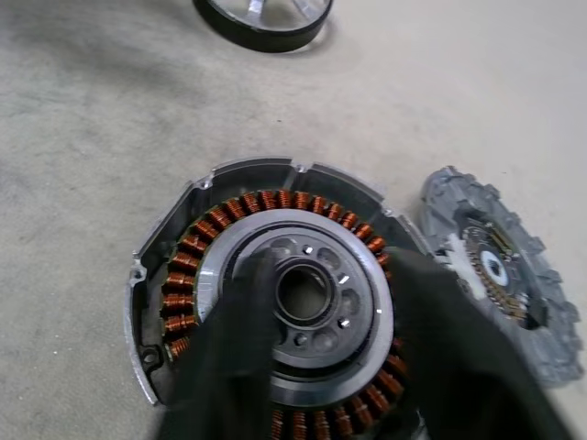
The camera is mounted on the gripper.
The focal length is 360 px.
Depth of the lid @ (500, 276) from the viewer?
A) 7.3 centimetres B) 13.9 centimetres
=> B) 13.9 centimetres
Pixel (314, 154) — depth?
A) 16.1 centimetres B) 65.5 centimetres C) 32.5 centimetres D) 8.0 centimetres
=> A) 16.1 centimetres
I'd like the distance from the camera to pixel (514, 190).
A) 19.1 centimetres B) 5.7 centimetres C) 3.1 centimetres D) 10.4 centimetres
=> A) 19.1 centimetres
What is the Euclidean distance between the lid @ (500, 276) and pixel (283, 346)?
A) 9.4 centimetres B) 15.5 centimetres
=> A) 9.4 centimetres
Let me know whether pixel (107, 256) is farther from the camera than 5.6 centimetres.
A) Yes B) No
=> A) Yes
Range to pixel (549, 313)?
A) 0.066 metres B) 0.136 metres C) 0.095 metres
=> B) 0.136 metres
